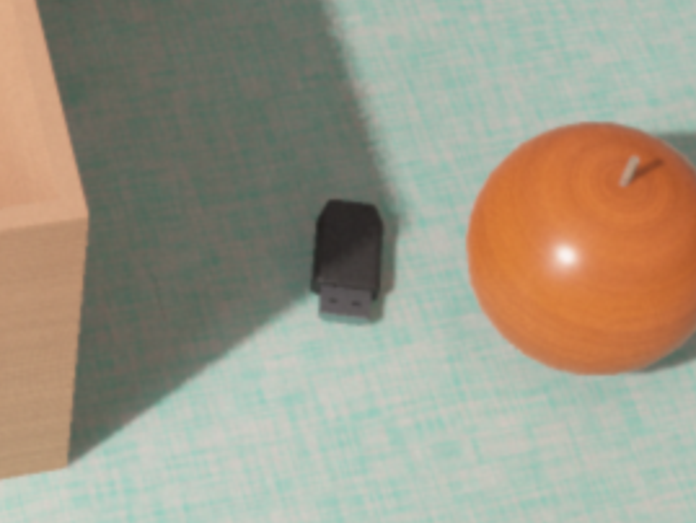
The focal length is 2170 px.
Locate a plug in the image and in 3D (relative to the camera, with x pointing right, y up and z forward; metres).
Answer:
(348, 260), at (0.000, 0.000, 0.598)

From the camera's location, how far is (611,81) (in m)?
0.66

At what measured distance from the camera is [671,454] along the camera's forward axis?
0.59 meters

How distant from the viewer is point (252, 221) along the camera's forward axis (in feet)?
2.00

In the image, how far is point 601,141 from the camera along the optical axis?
0.57m
